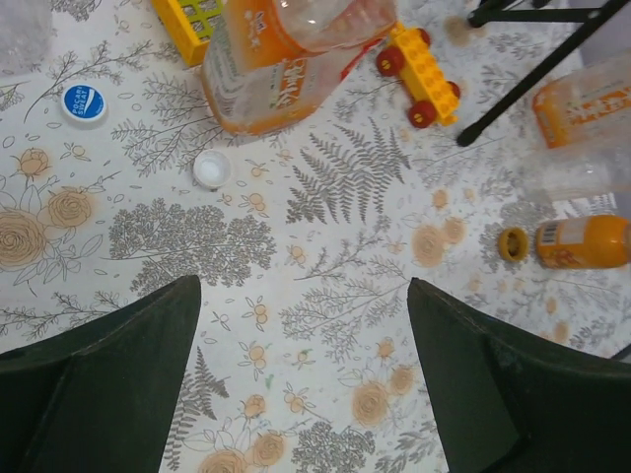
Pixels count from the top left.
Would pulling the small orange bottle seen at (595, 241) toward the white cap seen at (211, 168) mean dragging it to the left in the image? yes
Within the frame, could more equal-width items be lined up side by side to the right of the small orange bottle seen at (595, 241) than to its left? no
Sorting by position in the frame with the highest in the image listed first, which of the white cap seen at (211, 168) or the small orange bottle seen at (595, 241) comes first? the white cap
